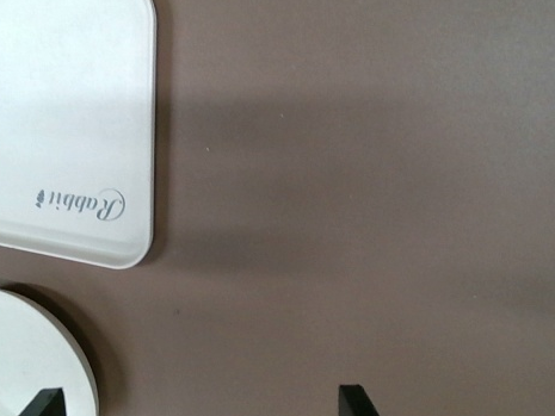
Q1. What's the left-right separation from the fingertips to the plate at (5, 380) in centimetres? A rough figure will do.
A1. left: 22

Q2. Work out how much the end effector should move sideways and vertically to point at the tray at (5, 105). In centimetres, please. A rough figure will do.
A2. left: 18, up: 13

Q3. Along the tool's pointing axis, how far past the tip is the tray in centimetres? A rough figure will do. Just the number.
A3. 23

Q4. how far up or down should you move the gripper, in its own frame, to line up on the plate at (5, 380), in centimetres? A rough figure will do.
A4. down: 14

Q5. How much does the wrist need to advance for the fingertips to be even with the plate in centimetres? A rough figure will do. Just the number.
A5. 30

